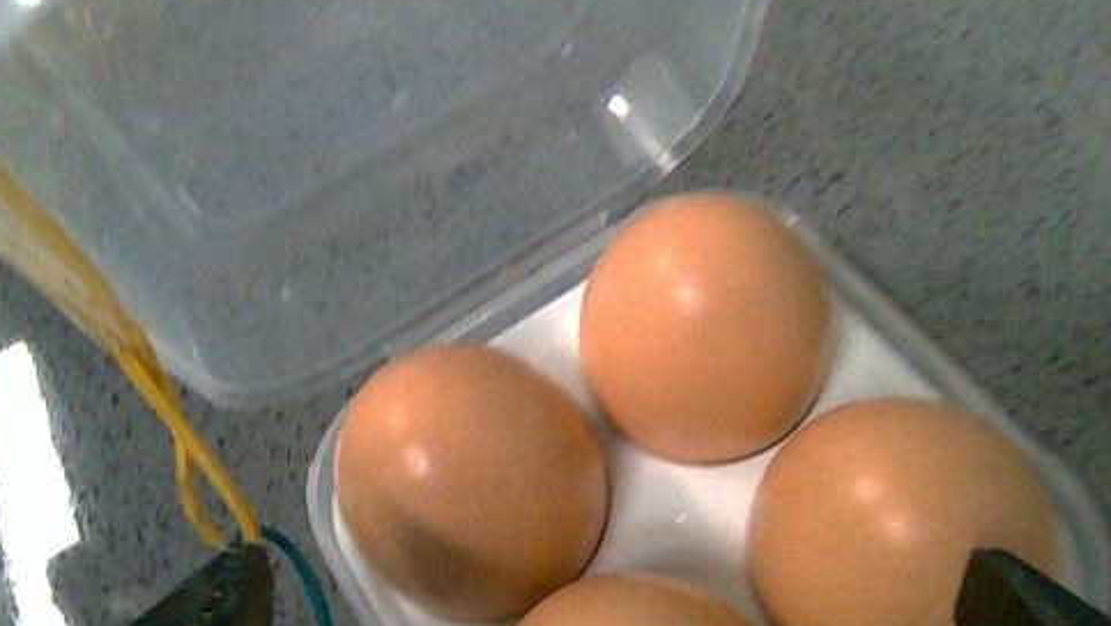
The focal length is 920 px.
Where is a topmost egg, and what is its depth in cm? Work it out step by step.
Location: (705, 311)
Endpoints: (705, 194), (705, 461)
Size in the image = 461 - 194 = 267 px
Real size ≈ 4.3 cm
Distance = focal length · real size / size in the image = 920 · 4.3 / 267 = 14.8 cm
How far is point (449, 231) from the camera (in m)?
0.23
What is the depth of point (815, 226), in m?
0.21
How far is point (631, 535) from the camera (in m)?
0.15
